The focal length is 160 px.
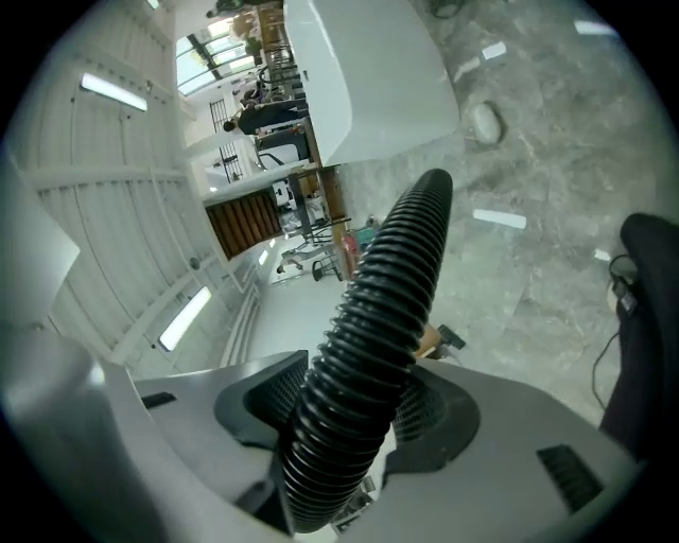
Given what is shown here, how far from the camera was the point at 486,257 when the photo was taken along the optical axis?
26.32 inches

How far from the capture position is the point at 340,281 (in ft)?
12.999

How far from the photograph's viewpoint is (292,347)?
2498mm

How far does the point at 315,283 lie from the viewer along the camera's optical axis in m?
4.146

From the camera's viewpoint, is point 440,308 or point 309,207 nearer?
point 440,308

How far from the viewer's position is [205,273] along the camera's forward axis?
2.493m

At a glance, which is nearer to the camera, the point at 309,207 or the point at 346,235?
the point at 346,235

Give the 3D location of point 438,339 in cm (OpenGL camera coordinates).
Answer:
(79.9, -54.7, -115.4)

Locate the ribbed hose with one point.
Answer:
[372,351]

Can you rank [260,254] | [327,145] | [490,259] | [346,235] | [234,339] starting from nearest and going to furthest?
[490,259] → [327,145] → [346,235] → [234,339] → [260,254]

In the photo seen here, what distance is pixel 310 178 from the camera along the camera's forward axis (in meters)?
2.730

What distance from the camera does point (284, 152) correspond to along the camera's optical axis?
264.5 cm

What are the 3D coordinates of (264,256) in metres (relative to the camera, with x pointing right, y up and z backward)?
(-2.878, 0.656, -5.630)

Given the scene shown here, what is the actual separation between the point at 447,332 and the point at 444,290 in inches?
13.80

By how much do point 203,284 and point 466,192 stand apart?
3629mm

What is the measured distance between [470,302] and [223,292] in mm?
3891

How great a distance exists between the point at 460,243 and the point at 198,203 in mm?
3861

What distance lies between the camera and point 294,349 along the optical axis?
2.448 meters
